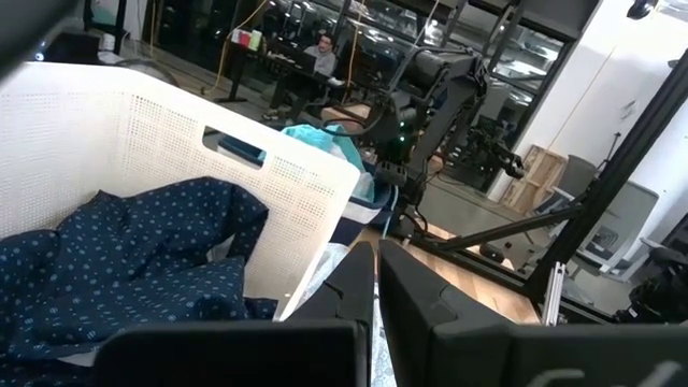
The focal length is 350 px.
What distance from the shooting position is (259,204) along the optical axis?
386 millimetres

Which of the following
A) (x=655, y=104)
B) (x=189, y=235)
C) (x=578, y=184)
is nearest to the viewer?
(x=189, y=235)

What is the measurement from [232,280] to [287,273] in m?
0.08

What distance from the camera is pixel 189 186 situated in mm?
386

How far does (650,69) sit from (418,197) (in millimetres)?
4193

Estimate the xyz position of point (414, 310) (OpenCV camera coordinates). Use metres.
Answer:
(0.013, 0.022, 0.068)

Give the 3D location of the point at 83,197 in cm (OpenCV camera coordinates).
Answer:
(-30.7, 0.1, 40.1)

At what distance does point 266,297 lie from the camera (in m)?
0.41

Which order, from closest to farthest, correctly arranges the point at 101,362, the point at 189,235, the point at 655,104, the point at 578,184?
the point at 101,362 < the point at 189,235 < the point at 655,104 < the point at 578,184

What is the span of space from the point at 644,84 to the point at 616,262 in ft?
7.41

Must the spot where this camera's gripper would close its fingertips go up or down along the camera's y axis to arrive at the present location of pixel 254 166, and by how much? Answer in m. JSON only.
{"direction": "up", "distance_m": 0.053}

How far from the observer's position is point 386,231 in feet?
2.59

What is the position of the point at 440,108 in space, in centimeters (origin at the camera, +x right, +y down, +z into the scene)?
(19.0, -18.0, 70.6)

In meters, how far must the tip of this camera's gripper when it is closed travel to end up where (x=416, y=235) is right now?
0.73

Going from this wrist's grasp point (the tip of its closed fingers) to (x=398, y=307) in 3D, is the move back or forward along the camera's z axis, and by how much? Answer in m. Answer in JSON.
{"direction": "back", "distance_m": 0.031}

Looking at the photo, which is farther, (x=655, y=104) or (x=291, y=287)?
(x=655, y=104)

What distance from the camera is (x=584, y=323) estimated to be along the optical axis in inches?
30.35

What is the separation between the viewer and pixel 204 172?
1.307ft

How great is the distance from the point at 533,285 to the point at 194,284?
73.8cm

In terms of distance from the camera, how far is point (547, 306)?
71.5cm

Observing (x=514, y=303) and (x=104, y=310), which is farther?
(x=514, y=303)

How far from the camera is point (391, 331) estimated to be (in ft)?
0.28

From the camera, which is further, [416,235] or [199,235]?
[416,235]

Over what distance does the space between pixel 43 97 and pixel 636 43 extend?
4.78m

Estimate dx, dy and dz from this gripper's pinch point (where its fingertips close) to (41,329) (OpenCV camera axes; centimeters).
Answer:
(-21.8, 7.1, 12.5)

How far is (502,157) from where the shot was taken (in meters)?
1.92

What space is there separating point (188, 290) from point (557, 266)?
74.6cm
